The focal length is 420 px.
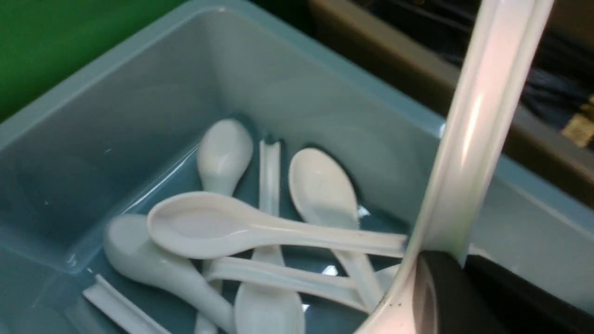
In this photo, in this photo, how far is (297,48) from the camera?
0.26m

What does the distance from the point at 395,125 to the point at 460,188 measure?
13.4 cm

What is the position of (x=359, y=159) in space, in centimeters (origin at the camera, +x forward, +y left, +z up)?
(27.6, -4.0, 0.8)

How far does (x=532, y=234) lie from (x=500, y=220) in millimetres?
17

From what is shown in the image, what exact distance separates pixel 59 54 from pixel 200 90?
0.09 m

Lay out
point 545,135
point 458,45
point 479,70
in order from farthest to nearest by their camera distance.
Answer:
point 458,45 > point 545,135 > point 479,70

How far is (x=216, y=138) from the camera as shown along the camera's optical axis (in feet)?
0.98

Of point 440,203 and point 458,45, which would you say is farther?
point 458,45

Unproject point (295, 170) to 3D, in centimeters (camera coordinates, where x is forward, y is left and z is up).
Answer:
(28.2, 0.2, 0.1)

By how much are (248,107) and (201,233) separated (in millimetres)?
109

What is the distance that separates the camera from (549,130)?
23.3 cm

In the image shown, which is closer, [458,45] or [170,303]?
[170,303]

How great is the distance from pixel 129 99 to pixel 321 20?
13.9 cm

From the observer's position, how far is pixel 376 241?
0.26 m

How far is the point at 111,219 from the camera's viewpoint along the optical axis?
291mm

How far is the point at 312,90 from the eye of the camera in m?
0.26

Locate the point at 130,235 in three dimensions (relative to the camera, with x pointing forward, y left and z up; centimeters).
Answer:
(25.1, 10.1, -3.8)

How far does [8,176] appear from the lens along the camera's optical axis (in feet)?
0.75

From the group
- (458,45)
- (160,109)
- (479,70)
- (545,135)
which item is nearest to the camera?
(479,70)

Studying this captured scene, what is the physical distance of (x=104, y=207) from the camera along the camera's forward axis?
0.29m

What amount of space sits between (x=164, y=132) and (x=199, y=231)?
9.0 cm

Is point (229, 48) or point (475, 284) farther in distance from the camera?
point (229, 48)

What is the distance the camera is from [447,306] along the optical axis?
0.288ft
